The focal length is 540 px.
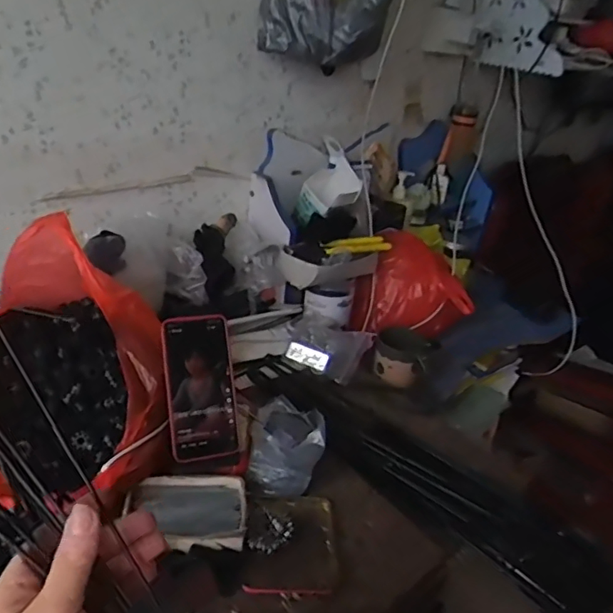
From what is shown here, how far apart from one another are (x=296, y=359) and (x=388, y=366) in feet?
0.511

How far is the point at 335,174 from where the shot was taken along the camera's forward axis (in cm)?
104.6

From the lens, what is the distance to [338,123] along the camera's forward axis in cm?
112.2

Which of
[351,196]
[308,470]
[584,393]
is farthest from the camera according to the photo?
[584,393]

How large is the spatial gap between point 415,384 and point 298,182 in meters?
0.475

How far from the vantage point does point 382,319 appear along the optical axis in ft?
3.466

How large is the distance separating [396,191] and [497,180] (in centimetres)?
24.9

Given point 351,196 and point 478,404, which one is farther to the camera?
point 478,404

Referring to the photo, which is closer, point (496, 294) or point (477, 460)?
point (496, 294)

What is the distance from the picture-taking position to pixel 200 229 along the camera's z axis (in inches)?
38.89

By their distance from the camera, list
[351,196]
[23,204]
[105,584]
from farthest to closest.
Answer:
[351,196] → [23,204] → [105,584]

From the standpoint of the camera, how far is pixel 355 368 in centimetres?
88.1

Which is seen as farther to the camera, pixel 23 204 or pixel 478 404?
pixel 478 404

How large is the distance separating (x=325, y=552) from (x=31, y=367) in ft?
1.268

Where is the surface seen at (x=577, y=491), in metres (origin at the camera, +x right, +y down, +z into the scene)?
(0.744, 0.508, 1.481)

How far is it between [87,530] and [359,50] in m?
0.949

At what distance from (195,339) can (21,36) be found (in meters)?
0.458

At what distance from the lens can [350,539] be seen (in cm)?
61.1

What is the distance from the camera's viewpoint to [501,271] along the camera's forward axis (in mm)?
1534

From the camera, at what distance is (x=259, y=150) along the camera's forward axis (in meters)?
1.011

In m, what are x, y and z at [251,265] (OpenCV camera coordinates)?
(-0.099, -0.075, 0.982)

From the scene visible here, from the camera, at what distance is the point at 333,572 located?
575 mm

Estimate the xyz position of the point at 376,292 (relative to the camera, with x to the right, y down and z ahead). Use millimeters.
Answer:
(137, -27, 1050)
